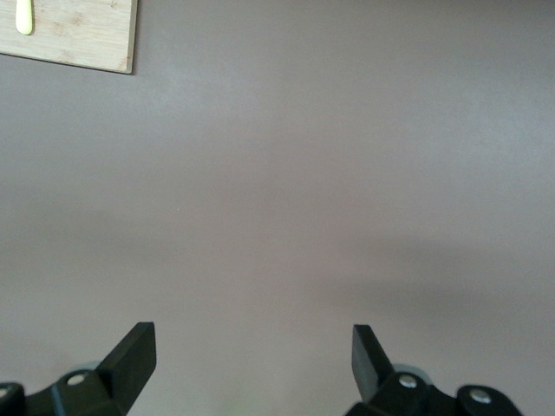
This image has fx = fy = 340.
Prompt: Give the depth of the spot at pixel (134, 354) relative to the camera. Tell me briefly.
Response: Estimated at 12.9 centimeters.

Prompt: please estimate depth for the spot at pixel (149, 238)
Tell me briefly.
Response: Approximately 57.3 centimeters.

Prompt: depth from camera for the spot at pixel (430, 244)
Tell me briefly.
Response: 54.5 centimeters, roughly.

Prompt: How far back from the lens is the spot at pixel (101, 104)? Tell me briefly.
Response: The spot at pixel (101, 104) sits about 53.7 centimeters away.

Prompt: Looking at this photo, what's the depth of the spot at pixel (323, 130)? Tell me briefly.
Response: 52.3 centimeters.

